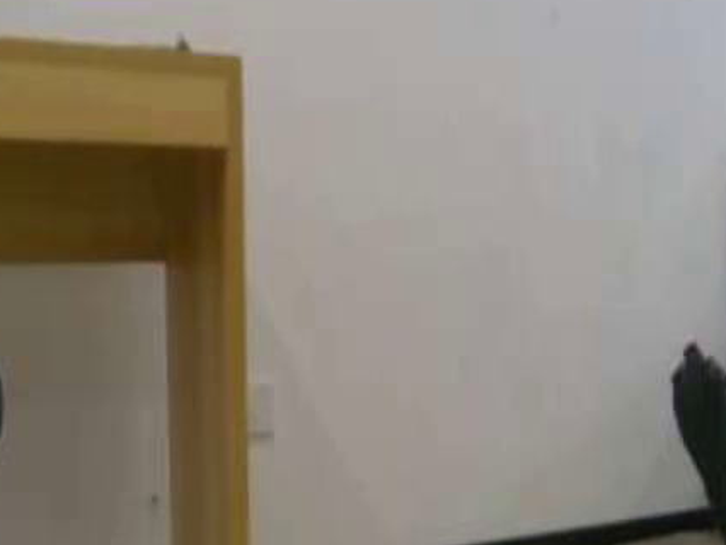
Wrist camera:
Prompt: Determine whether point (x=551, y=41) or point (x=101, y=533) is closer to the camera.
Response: point (x=101, y=533)

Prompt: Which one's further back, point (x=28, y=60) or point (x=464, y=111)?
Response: point (x=464, y=111)

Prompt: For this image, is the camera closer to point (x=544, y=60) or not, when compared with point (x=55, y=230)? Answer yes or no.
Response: no

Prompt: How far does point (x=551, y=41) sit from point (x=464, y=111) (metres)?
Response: 0.27 metres

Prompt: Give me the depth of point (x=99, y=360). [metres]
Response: 1.59 metres

